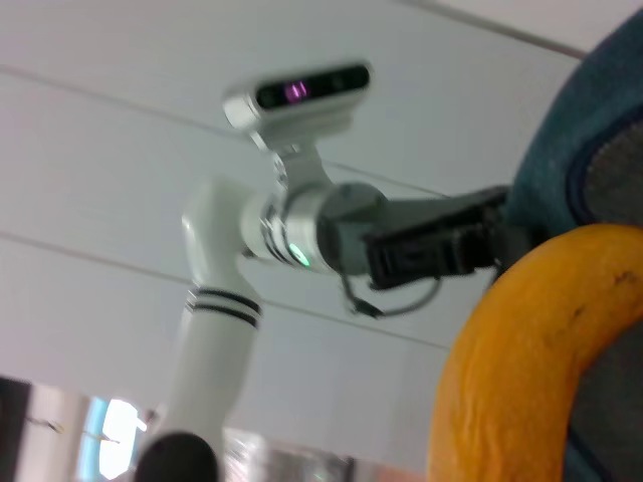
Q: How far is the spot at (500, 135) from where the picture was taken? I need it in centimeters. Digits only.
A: 115.6
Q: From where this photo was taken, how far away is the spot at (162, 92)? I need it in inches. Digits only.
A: 44.0
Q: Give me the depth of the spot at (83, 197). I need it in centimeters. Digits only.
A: 117.0
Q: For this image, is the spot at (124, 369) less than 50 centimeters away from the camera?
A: no
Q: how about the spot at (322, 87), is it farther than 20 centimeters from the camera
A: yes
